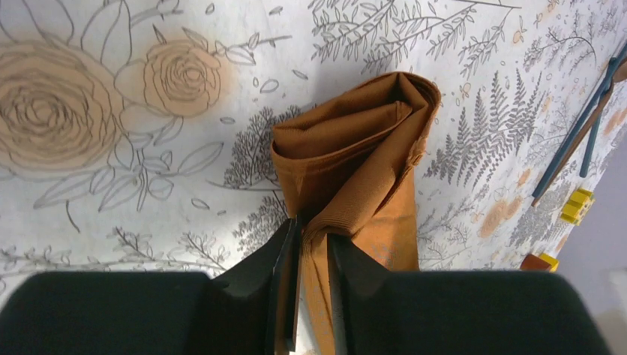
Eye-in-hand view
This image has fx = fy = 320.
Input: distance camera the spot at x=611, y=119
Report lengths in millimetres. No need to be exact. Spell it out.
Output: four hundred thirty-five millimetres
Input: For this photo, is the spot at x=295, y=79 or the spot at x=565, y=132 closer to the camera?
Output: the spot at x=295, y=79
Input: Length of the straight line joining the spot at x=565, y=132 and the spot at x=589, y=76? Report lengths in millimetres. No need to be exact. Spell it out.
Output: sixty millimetres
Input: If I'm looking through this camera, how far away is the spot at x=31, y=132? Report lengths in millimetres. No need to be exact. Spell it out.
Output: ninety-six millimetres
